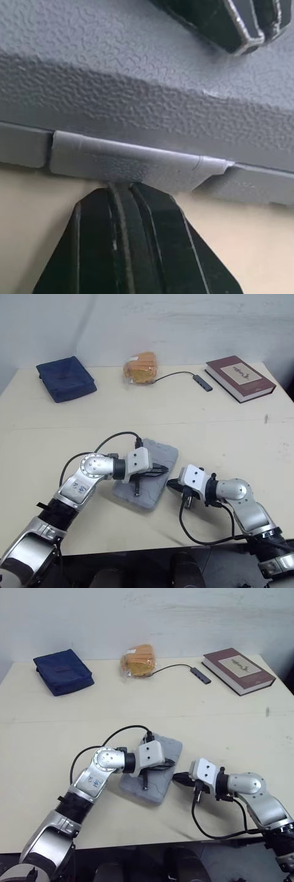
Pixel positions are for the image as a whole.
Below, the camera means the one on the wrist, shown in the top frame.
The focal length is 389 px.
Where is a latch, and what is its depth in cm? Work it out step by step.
Pixel: (128, 164)
Opposite edges: (50, 151), (208, 178)
Size in pixels = √((208 − 50)² + (178 − 151)²) = 160 px
Actual size ≈ 3.6 cm
Distance from the camera = focal length × actual size / size in pixels = 389 × 3.6 / 160 = 8.8 cm
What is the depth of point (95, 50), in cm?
6.9
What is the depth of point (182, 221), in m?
0.07
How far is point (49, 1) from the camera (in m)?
0.07
